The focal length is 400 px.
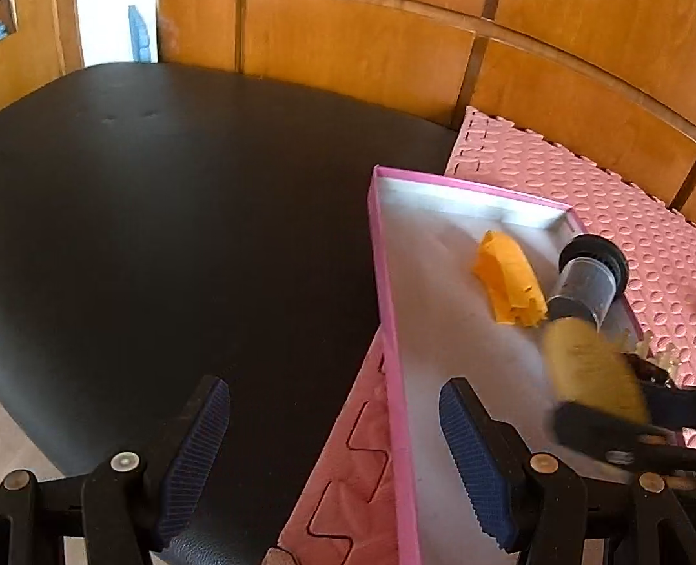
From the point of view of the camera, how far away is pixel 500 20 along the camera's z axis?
412 mm

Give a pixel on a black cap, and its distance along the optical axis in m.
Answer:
(616,260), 0.231 m

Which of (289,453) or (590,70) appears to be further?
(590,70)

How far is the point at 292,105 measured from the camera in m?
0.502

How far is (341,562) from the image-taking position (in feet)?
0.459

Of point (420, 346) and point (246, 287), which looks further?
point (246, 287)

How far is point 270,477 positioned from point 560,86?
21.88 inches

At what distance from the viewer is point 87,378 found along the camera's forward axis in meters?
0.206

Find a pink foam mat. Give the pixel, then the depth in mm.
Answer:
[659, 240], 378 mm

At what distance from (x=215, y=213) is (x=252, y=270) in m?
0.079

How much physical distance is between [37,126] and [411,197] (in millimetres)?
556

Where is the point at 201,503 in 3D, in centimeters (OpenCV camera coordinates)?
(-7.2, 11.2, 16.8)

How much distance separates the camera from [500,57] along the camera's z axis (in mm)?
447

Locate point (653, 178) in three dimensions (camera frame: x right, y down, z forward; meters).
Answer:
(0.460, -0.154, 0.451)

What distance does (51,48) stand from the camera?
3.676 feet

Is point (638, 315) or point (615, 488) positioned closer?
point (615, 488)

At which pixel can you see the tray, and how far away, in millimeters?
[388,279], 212 millimeters

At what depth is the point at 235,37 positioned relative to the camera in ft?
1.848

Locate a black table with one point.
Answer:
[143,227]

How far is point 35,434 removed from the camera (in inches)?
7.31

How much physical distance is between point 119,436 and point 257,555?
103mm

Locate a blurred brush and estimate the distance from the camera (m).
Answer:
[591, 360], 0.151 m
